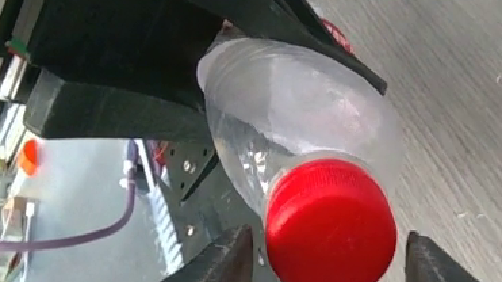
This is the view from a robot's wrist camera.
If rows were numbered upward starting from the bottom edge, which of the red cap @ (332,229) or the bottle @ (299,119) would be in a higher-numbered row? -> The bottle
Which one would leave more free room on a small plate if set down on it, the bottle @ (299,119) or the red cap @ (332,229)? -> The red cap
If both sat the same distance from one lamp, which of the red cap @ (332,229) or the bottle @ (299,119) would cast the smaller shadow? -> The red cap
